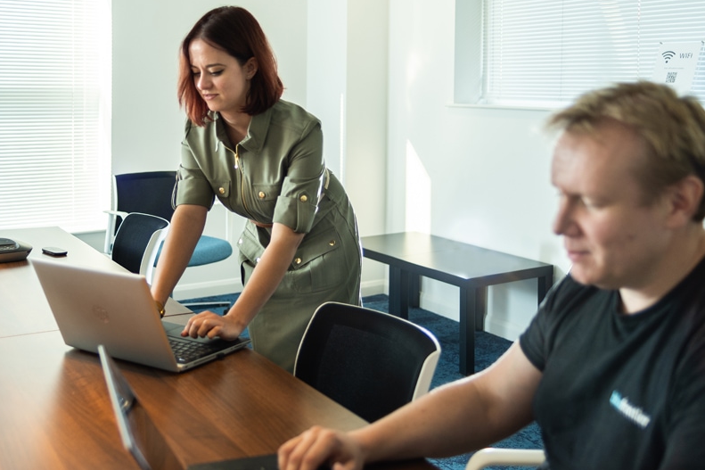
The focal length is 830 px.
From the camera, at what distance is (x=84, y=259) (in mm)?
3035

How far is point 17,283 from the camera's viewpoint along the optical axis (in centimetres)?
266

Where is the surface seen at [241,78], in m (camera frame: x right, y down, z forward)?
(-0.30, -0.43, 2.27)

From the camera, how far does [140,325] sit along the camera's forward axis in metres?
1.73

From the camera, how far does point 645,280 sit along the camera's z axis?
45.7 inches

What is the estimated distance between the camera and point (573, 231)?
1.15 metres

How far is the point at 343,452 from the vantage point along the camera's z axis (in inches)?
51.1

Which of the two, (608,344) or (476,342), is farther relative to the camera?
(476,342)

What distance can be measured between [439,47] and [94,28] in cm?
206

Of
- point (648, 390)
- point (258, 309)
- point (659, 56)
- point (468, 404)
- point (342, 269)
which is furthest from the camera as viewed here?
point (659, 56)

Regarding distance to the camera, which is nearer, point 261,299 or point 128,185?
point 261,299

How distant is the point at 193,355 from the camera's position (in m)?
1.87

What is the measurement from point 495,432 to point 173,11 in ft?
13.6

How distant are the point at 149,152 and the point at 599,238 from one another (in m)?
4.29

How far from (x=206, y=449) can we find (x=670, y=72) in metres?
3.00

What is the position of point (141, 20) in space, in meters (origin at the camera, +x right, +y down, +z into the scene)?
(-1.24, -1.26, 4.91)

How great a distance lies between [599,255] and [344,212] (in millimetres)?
1534

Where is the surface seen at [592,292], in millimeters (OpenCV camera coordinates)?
(391, 93, 1359)

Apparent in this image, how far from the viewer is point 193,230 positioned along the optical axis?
238 centimetres

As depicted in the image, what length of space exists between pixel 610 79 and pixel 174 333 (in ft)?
9.16

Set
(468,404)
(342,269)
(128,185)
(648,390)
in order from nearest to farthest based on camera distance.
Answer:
(648,390) → (468,404) → (342,269) → (128,185)

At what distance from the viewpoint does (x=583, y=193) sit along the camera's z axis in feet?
3.69

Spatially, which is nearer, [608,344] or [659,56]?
[608,344]
